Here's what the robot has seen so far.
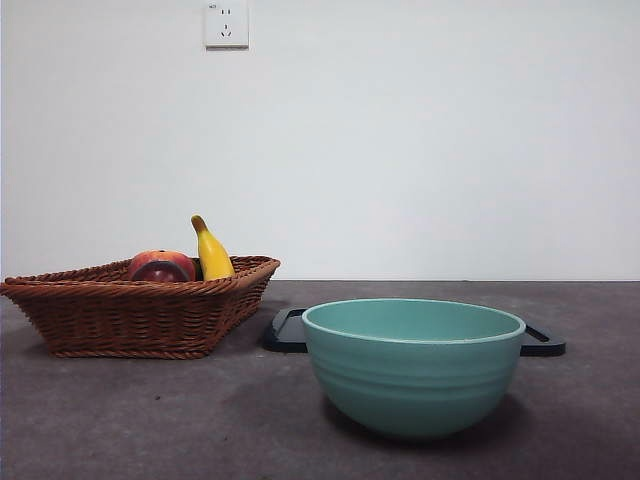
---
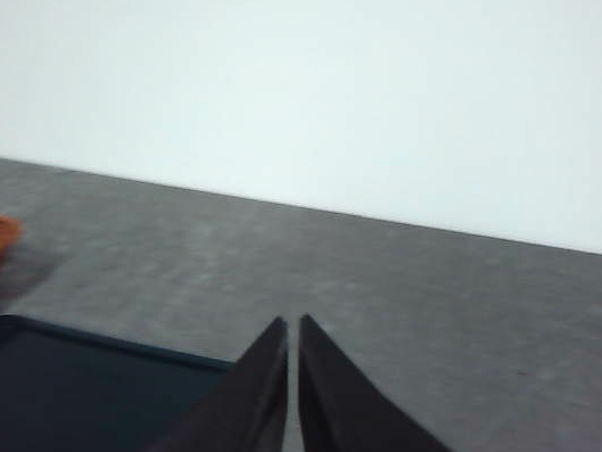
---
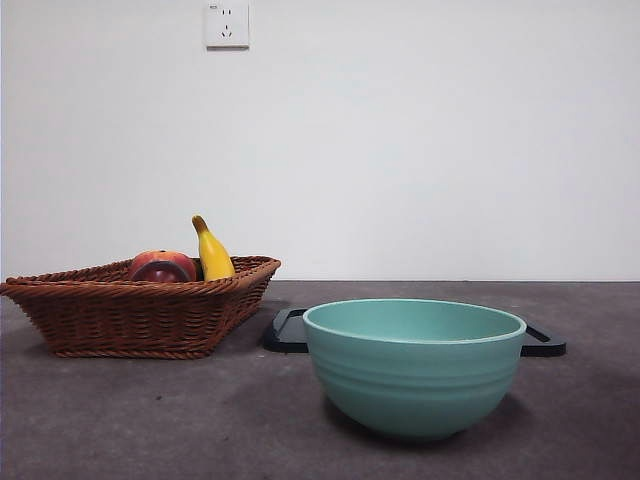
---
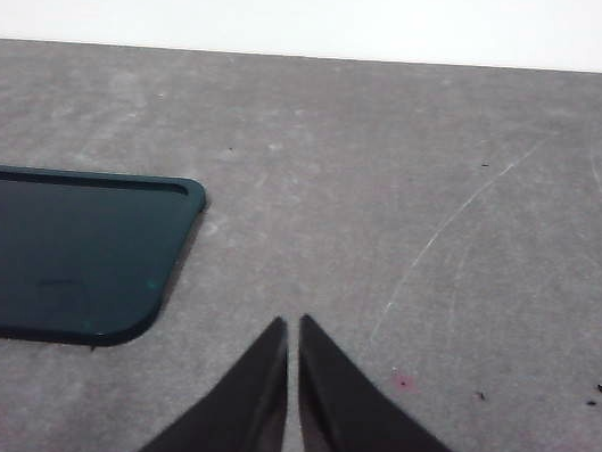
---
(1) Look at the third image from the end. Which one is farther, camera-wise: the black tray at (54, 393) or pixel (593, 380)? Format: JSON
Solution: {"answer": "pixel (593, 380)"}
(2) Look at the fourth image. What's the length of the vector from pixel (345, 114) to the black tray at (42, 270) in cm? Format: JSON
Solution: {"answer_cm": 33.7}
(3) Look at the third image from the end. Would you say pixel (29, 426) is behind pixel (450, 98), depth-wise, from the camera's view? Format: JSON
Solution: {"answer": false}
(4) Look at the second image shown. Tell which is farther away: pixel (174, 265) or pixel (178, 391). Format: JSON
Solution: {"answer": "pixel (174, 265)"}
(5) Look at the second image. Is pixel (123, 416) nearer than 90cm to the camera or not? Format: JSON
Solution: {"answer": true}
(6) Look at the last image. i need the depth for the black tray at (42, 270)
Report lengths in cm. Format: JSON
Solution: {"answer_cm": 30.7}
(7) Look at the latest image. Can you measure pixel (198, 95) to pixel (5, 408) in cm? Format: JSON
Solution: {"answer_cm": 39.9}
